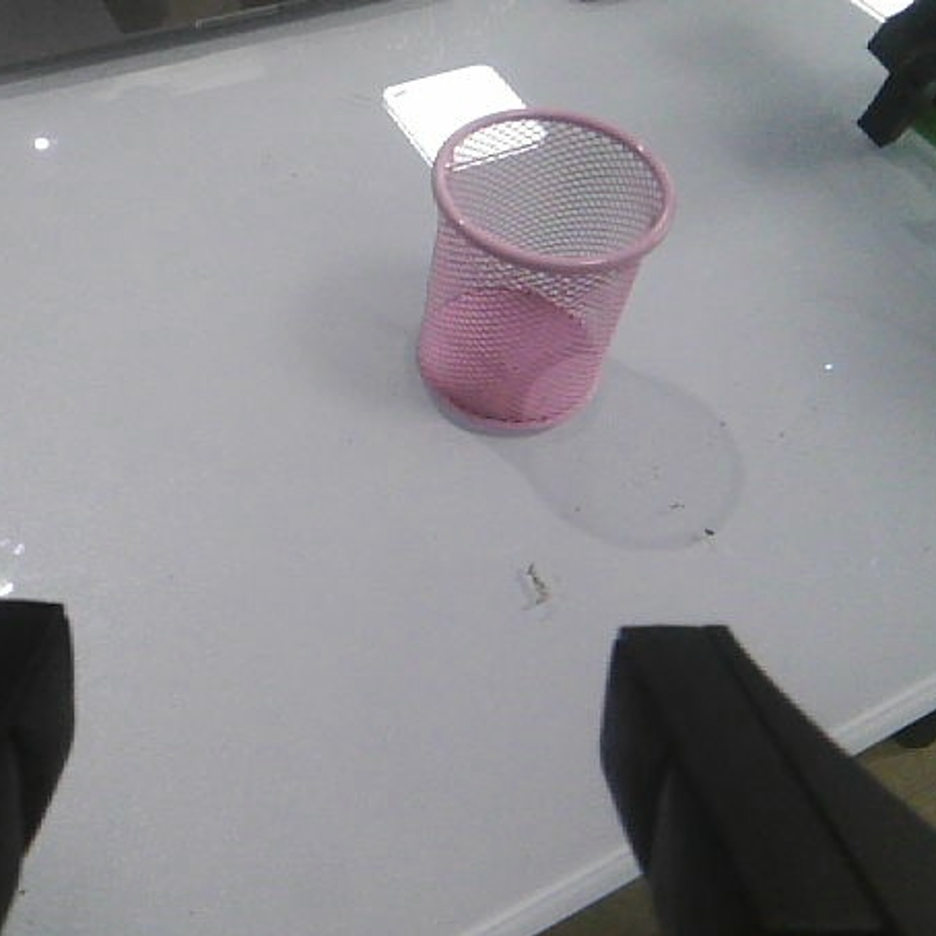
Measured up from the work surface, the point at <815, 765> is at two hundred sixty millimetres.
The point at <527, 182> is seventy-five millimetres above the work surface.
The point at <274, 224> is zero millimetres above the work surface.
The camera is three hundred forty-two millimetres above the work surface.
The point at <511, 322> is sixty-four millimetres above the work surface.
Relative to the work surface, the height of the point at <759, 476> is zero millimetres.
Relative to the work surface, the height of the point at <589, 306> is seventy-five millimetres.
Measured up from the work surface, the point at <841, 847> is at two hundred sixty-five millimetres.
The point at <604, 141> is ninety-seven millimetres above the work surface.
